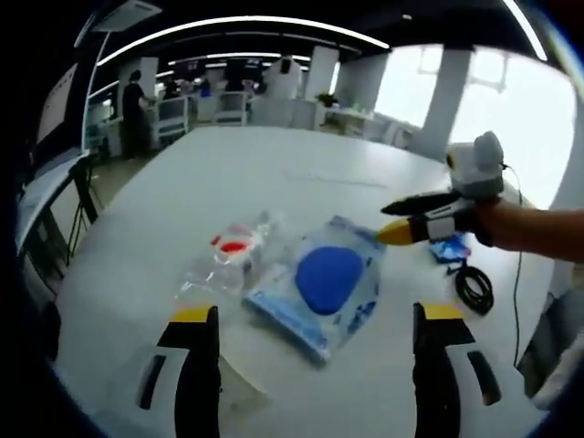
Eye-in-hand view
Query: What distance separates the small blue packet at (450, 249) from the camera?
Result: 0.329 metres from the camera.
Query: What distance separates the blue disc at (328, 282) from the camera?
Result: 0.227 metres from the camera.
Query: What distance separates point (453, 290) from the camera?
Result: 0.257 metres from the camera.
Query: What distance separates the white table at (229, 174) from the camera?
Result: 0.424 metres from the camera.
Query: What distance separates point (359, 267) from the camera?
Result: 0.257 metres from the camera.
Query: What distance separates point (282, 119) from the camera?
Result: 1.158 metres from the camera.
